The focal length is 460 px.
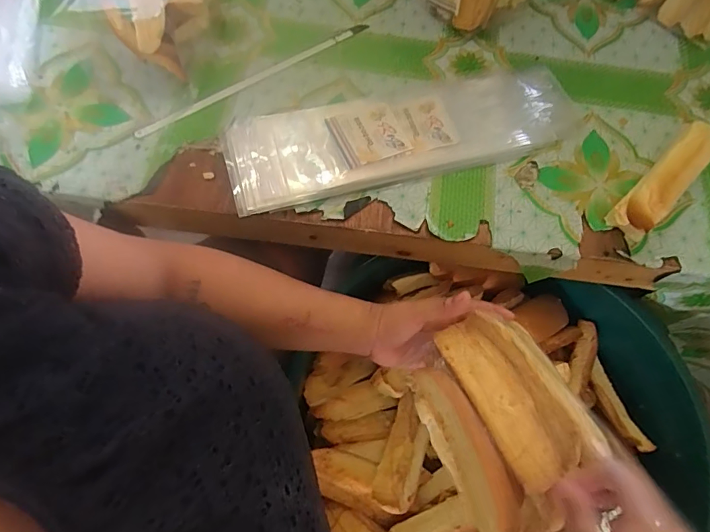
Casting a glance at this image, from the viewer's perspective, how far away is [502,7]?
1.850ft

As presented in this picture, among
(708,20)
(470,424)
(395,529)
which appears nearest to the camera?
(470,424)

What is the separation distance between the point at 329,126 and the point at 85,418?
373mm

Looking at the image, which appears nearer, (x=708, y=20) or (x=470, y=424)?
(x=470, y=424)

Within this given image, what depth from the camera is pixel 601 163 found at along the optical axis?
486 millimetres

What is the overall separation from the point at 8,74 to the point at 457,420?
54.5 centimetres

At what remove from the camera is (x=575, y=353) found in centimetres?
55.8

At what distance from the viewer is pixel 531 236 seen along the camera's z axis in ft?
1.474

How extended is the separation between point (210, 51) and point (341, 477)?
482 millimetres

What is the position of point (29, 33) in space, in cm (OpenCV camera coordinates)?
(-35.7, -25.6, 51.6)

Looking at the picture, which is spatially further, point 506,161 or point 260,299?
point 506,161

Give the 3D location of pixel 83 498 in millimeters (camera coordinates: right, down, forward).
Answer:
(-96, 83, 166)

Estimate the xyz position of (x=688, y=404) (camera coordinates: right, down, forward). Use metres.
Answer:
(0.381, 0.159, 0.508)

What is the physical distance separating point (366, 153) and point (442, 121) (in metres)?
0.096

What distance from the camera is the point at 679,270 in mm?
442

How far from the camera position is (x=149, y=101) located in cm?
51.9

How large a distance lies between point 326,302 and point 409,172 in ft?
0.538

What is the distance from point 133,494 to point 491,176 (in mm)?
416

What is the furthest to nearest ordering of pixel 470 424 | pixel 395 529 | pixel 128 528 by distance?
pixel 395 529 > pixel 470 424 > pixel 128 528

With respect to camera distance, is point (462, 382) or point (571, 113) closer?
point (462, 382)

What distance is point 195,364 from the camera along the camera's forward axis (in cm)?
22.9

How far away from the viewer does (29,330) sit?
179mm

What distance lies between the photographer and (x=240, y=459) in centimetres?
22.0
